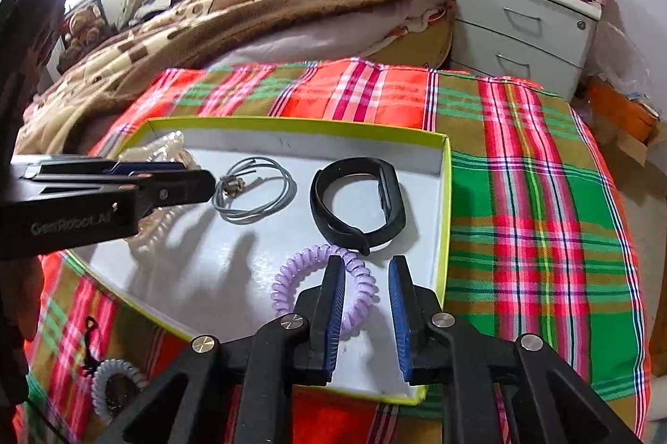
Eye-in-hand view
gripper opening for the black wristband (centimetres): 5
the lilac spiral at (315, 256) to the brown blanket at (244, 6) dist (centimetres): 56
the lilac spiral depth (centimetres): 16
